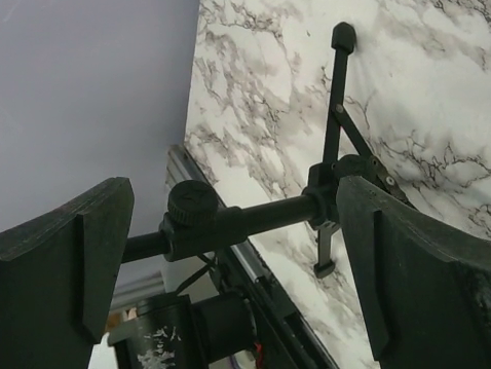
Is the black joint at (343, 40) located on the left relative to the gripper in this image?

Nope.

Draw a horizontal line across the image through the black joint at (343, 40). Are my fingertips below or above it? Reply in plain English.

The fingertips appear below the black joint at (343, 40) in the image.

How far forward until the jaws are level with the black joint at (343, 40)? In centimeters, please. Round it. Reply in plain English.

In the pointing direction, the distance still to close between the jaws and the black joint at (343, 40) is 14 centimeters.

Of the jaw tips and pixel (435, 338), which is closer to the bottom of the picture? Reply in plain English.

Pixel (435, 338) is nearer the bottom of the picture than the jaw tips.

